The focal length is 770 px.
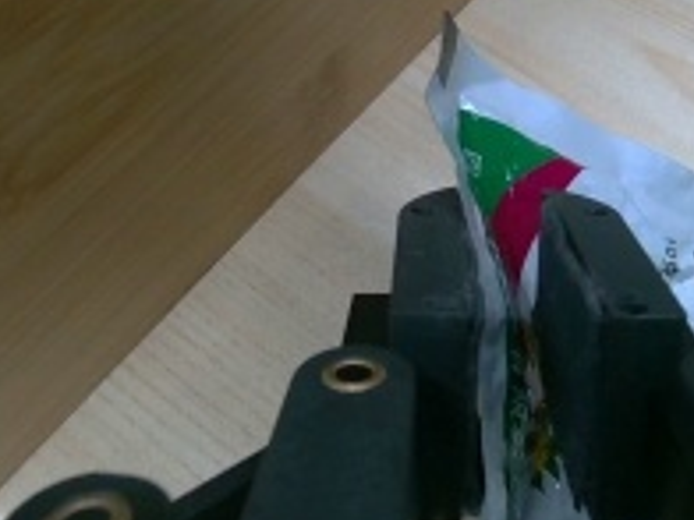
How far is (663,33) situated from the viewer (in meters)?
0.155

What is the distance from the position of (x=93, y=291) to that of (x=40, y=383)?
16 mm

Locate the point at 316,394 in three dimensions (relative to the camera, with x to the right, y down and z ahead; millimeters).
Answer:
(-2, 11, 67)

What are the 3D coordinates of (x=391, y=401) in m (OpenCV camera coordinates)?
(0.004, 0.012, 0.065)

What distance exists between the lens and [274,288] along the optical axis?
13.7cm

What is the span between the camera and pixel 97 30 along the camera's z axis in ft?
0.278

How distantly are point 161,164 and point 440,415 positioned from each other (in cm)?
5.6

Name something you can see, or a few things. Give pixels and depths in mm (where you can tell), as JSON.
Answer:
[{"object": "wooden tea box", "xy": [40, 132], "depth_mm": 88}, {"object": "silver tea packet", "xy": [674, 245]}]

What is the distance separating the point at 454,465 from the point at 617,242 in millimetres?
29

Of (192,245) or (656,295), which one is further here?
(192,245)

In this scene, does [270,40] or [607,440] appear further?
[270,40]

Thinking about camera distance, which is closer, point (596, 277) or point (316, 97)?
point (596, 277)

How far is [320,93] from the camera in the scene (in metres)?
0.132

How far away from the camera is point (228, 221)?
5.25 inches

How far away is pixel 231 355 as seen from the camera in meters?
0.132

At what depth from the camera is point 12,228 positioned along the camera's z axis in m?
0.093

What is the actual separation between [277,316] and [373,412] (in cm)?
7.2

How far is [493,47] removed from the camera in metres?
0.155
